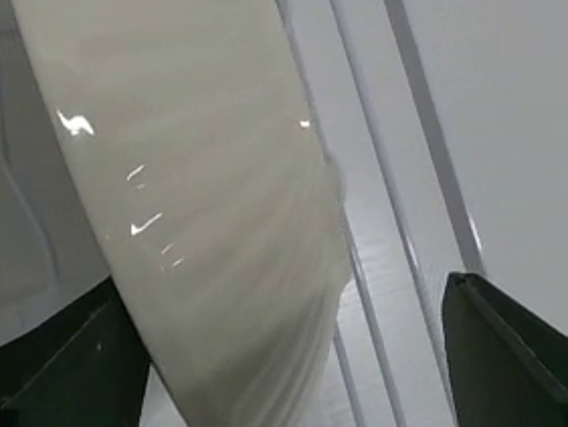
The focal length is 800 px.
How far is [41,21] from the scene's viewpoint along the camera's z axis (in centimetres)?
10.7

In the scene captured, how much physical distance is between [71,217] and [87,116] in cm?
20.8

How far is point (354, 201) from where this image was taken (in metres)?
0.350

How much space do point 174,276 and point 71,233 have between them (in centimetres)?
20.0

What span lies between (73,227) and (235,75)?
0.612 ft

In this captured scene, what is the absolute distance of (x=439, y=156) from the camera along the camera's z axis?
368 mm

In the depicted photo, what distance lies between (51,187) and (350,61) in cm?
14.0

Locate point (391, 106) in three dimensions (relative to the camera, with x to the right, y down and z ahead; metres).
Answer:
(0.049, -0.049, 0.363)

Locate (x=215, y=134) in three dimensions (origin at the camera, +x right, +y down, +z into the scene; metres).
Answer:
(-0.011, -0.013, 0.132)

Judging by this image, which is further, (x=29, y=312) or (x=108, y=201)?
(x=29, y=312)

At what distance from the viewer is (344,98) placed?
35.6 centimetres

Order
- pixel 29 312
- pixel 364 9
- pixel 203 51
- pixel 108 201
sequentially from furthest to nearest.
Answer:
1. pixel 364 9
2. pixel 29 312
3. pixel 203 51
4. pixel 108 201

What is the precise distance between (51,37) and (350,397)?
258mm

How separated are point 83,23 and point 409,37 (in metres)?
0.279

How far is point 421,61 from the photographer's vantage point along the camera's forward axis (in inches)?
14.63

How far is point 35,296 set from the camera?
0.993 ft

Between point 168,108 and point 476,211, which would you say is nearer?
point 168,108

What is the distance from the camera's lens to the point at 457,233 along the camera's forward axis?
36.5 cm

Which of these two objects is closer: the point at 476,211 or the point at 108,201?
the point at 108,201

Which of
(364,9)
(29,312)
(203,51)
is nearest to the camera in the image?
(203,51)

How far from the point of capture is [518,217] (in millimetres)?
378

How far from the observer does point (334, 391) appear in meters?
0.337

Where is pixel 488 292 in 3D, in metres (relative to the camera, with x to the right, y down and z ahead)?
(0.033, 0.013, 0.128)
